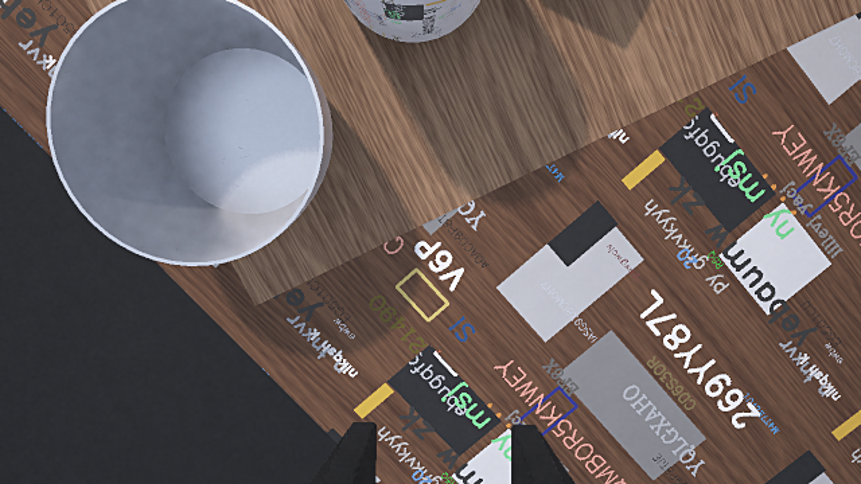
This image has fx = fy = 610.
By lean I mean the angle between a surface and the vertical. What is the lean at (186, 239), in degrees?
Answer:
5
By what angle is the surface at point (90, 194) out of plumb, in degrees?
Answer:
2
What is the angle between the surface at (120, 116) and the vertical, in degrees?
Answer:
7
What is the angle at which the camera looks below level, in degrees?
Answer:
80
